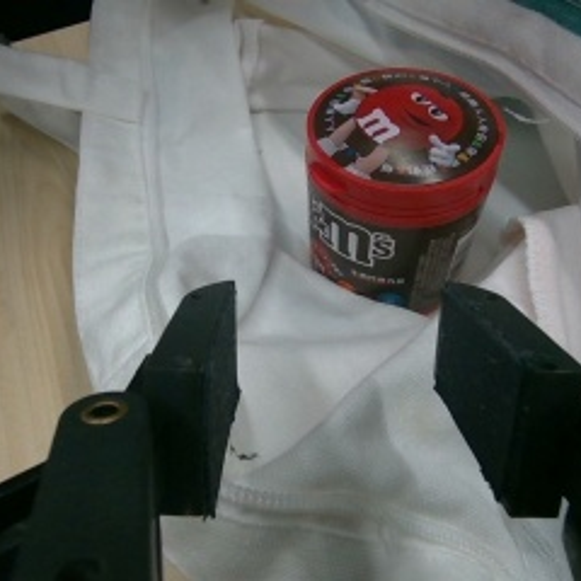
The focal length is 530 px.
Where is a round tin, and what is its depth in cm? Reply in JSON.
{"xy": [405, 127], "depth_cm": 16.7}
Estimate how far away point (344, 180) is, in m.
0.161
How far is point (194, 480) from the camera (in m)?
0.075
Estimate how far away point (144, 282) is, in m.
0.191
